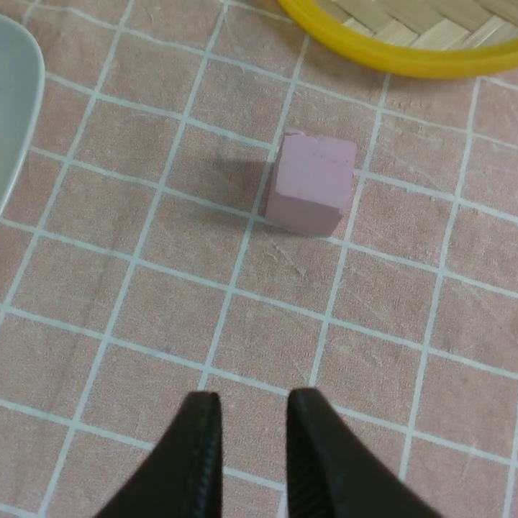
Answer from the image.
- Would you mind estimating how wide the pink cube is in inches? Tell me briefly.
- Approximately 1.4 inches.
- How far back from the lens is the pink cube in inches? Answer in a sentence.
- The depth is 11.6 inches.
